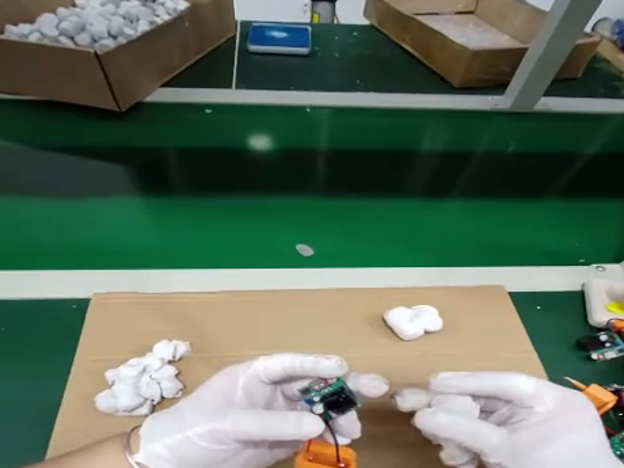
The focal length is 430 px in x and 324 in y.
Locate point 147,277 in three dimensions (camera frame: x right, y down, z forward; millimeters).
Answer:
(-153, 53, 400)

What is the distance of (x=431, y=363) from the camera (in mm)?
353

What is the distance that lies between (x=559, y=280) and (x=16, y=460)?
1.662ft

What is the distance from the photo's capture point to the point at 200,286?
0.40 meters

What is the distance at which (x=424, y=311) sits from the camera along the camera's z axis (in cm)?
35.9

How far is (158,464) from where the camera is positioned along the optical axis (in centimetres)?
20.6

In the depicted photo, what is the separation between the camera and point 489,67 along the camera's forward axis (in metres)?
0.74

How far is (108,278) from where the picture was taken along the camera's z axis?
15.48 inches

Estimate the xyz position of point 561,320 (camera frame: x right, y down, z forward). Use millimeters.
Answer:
(233, 105, 387)

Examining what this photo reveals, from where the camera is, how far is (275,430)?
20.1cm

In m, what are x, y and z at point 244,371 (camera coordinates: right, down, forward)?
(-0.041, 0.109, 0.243)

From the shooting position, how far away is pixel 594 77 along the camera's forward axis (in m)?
0.84

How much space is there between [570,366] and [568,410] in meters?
0.16

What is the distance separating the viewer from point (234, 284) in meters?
0.41
